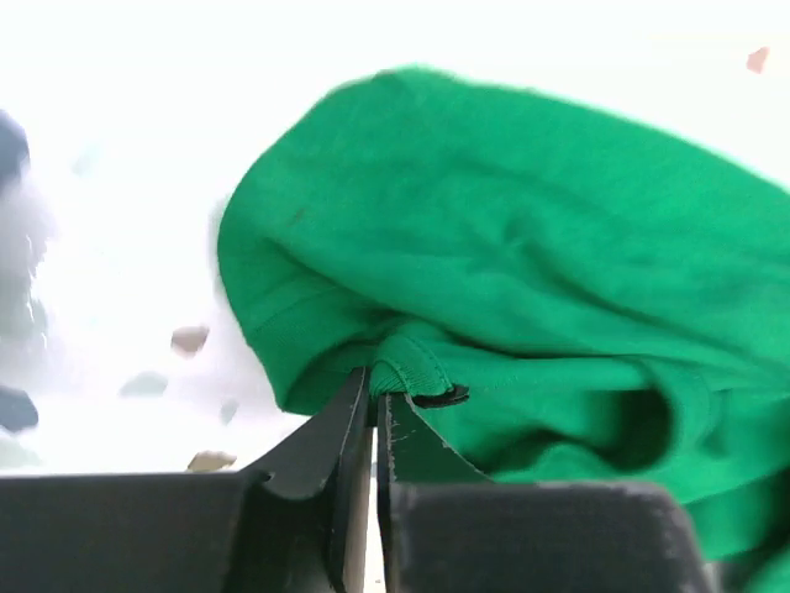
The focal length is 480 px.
required lateral move for the green cloth at (x=533, y=250) = right
forward reach from the fingertips to the green cloth at (x=533, y=250) = 4.6 centimetres
